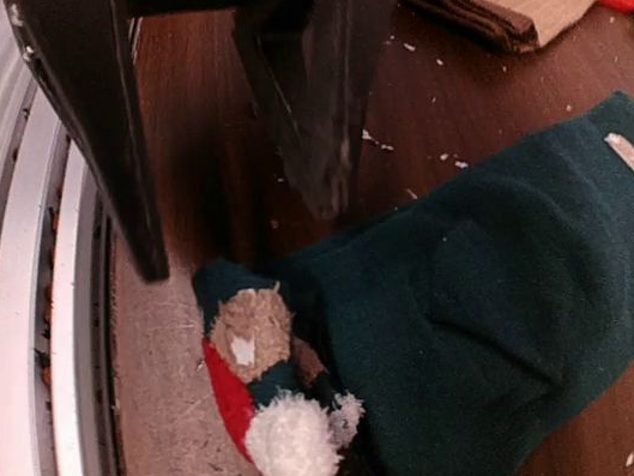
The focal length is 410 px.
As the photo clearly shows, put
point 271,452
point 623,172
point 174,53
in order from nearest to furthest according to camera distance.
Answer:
point 271,452 < point 623,172 < point 174,53

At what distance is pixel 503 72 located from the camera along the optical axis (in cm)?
16.0

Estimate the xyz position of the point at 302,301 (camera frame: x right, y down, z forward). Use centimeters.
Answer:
(-0.4, 1.8, 11.2)

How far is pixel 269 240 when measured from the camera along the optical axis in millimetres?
127

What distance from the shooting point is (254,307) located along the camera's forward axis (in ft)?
0.262

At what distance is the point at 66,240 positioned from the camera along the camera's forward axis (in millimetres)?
127

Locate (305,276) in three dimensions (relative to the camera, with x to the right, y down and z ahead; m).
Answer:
(-0.003, 0.011, 0.116)

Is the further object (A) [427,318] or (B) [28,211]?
(B) [28,211]

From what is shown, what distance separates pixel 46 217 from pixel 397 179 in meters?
0.132

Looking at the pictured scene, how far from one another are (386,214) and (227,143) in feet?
0.205

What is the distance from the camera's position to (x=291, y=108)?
0.109m

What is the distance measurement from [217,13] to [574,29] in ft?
0.647

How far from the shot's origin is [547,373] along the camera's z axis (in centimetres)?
10.0

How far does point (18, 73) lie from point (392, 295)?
21.8 cm

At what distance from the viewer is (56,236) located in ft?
0.431

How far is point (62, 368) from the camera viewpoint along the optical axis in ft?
0.354

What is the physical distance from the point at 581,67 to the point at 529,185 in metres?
0.105

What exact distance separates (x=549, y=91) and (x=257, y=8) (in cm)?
13.2

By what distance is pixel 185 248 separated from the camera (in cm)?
12.6

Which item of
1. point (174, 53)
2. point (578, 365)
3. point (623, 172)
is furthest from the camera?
point (174, 53)

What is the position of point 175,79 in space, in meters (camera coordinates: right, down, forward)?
(-0.060, -0.068, 0.159)

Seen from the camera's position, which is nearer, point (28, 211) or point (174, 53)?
point (28, 211)

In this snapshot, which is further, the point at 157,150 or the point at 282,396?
the point at 157,150
